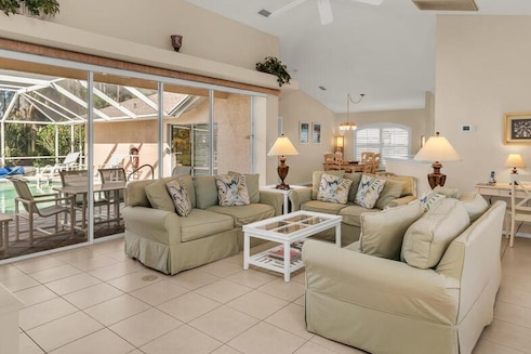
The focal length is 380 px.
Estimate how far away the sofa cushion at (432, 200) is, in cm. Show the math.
Endpoints: (424, 210), (445, 194)
Actual size ≈ 23.0 cm
Size in pixels = √((445 − 424)² + (210 − 194)²) = 26 px
Distance from the camera = focal length × actual size / size in pixels = 380 × 23.0 / 26 = 336.2 cm
